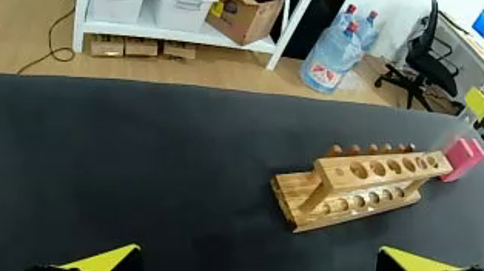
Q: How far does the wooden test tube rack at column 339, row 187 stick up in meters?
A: 0.085 m
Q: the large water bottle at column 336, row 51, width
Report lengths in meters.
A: 0.251 m
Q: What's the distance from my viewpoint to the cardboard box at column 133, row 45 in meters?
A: 1.553 m
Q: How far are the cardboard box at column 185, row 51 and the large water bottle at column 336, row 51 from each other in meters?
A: 0.863 m
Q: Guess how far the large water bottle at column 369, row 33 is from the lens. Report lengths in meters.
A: 2.233 m
